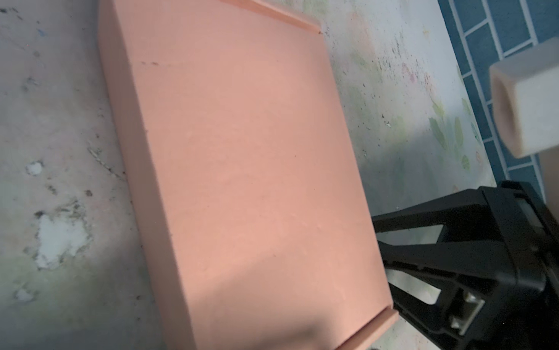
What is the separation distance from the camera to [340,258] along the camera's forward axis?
121 millimetres

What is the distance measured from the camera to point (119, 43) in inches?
3.58

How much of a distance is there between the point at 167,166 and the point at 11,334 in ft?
0.230

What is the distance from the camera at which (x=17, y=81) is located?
0.096m

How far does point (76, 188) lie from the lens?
9.6 centimetres

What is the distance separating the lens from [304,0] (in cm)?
23.2

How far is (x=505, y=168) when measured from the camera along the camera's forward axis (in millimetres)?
529

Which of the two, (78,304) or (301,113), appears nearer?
(78,304)

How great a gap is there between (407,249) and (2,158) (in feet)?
0.580

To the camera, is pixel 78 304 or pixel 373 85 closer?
pixel 78 304

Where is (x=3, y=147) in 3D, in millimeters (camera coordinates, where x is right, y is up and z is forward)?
(-95, 9, 88)

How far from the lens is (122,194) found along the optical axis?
0.105 metres

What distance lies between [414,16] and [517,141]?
1.218 ft

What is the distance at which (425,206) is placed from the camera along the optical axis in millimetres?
159

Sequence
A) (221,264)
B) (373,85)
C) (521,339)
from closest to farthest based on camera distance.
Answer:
(221,264) < (521,339) < (373,85)

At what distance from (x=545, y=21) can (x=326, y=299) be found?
60.9 centimetres

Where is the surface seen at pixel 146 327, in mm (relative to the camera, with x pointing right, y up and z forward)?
(-54, -57, 95)

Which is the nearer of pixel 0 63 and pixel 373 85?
pixel 0 63

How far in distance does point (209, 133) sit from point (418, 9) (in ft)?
1.480

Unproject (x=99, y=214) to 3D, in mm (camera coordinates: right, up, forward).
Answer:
(-71, -15, 98)

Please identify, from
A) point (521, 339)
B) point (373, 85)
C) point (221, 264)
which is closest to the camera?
point (221, 264)

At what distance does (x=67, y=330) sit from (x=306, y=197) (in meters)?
0.102

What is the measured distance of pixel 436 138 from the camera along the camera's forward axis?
35.1cm
